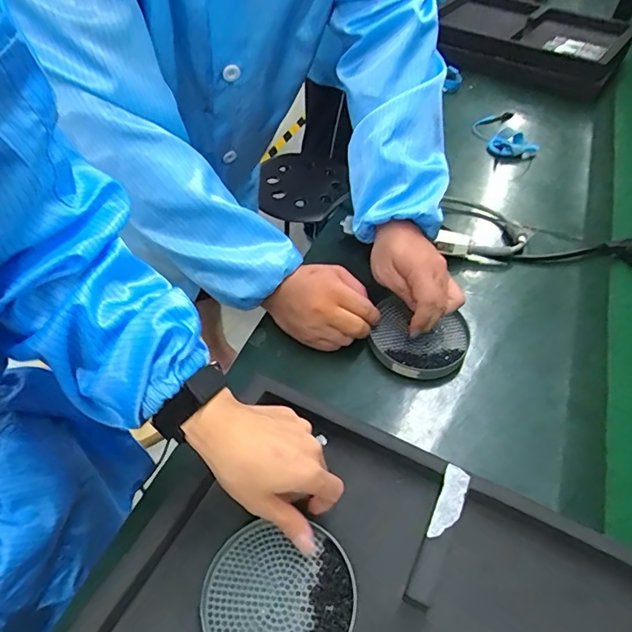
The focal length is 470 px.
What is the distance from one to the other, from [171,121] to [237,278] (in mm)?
173

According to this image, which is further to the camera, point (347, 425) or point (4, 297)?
point (347, 425)

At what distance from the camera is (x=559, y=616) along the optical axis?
361 millimetres

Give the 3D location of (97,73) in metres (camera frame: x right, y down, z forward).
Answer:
(-0.192, -0.214, 0.414)

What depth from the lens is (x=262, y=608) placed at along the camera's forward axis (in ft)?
1.194

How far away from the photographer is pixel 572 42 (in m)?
1.056

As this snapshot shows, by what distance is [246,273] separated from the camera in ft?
1.646

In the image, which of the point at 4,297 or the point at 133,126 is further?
the point at 133,126

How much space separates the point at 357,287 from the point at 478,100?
70.8 cm

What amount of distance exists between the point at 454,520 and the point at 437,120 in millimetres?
430

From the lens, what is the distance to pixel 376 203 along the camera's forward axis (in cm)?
51.8

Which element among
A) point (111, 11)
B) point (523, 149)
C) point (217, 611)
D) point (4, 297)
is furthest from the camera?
point (523, 149)

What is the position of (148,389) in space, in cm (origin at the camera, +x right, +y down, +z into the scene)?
(-11.3, 5.0, 32.1)

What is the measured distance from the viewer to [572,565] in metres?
0.375

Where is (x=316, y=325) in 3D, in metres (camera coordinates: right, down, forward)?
(0.001, 0.010, 0.509)

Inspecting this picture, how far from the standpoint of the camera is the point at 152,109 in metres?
0.457

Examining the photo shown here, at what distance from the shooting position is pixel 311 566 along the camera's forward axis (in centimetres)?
37.9

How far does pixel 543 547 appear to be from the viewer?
1.254 feet

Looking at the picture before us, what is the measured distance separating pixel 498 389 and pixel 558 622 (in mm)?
215

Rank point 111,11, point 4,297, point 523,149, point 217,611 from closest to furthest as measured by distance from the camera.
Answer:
point 4,297
point 217,611
point 111,11
point 523,149

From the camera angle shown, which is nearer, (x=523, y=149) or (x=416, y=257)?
(x=416, y=257)

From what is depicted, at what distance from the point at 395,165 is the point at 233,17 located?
0.231m

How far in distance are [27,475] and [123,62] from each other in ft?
1.173
